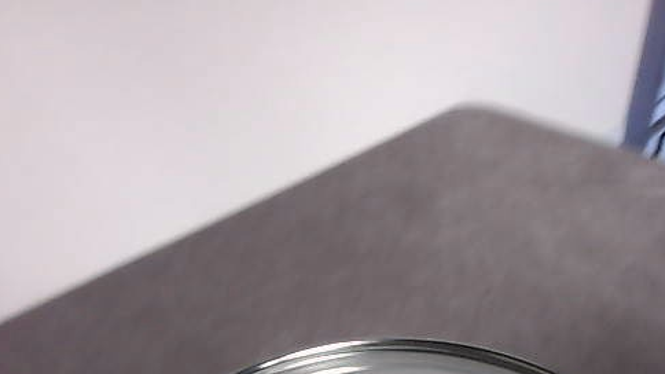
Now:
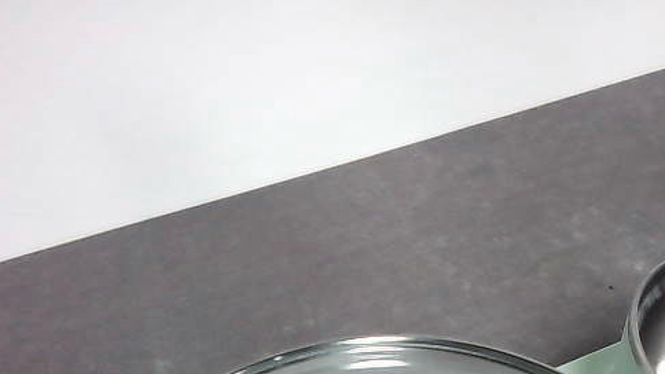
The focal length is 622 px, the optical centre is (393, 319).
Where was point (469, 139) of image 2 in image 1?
[129, 279]
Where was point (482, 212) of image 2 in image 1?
[148, 372]
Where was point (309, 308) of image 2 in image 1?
out of view
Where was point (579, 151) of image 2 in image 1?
[259, 271]
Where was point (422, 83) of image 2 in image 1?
[42, 229]
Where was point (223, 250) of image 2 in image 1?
out of view
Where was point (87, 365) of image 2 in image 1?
out of view
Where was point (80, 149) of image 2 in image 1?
out of view
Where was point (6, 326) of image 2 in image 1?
out of view
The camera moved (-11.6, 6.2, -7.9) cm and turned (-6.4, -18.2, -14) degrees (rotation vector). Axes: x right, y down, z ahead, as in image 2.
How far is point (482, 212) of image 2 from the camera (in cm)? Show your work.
Same point in image 1: (148, 372)
Lens distortion: small
Without the rotation = (148, 372) rotated by (6.4, 18.2, 14) degrees = (359, 268)
Parallax in x = 359 - 482 = -123 px
Pixels from centre = 359 - 393 = -34 px
Depth = (focal length * move right - pixels from centre * move ahead) / parallax = (622 * (-11.6) - (-34) * (-7.9)) / (-123) = (-7215.2 - 268.6) / (-123) = -7483.8 / (-123) = 60.8 cm
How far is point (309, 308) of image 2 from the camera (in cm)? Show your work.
Same point in image 1: out of view, so can't triangulate
Depth: about 53.1 cm
